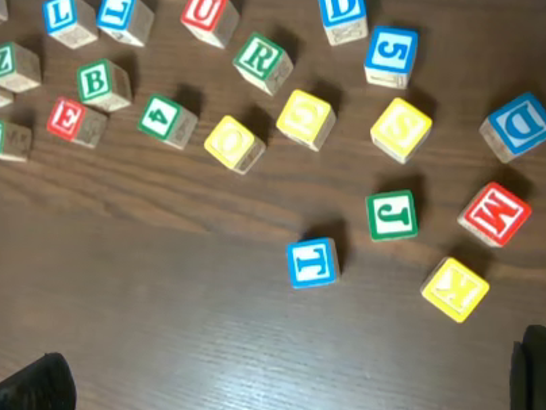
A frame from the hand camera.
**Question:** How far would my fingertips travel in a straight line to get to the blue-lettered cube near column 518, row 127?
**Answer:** 25 cm

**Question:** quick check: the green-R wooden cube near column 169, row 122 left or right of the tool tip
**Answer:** left

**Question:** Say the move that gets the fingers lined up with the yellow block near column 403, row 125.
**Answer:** right 8 cm, up 1 cm

